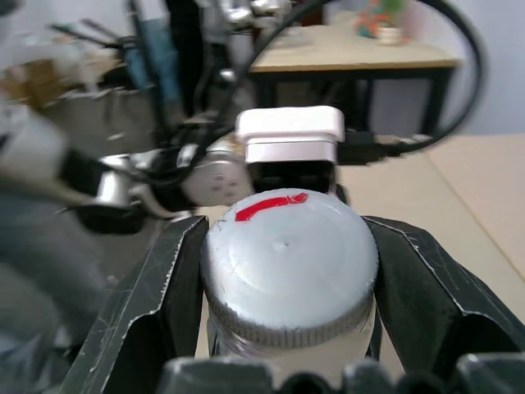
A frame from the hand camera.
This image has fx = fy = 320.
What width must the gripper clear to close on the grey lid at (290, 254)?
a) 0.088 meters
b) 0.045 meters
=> b
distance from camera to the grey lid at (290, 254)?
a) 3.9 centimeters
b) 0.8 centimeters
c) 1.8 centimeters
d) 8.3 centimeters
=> d
